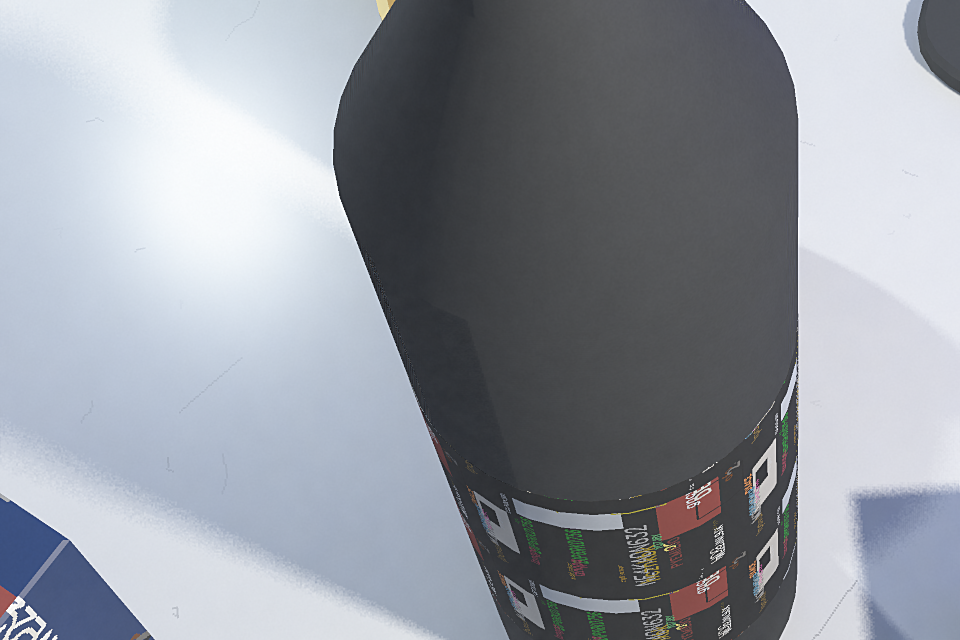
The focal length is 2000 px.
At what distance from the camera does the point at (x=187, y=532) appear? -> 0.605 meters
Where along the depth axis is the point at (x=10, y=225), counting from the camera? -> 0.667 meters
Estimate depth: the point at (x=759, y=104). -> 0.358 meters
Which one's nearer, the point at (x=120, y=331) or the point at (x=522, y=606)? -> The point at (x=522, y=606)
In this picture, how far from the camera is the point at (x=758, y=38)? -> 0.367 meters
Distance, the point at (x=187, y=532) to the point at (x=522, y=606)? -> 0.139 meters
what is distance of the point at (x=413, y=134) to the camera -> 0.347 meters
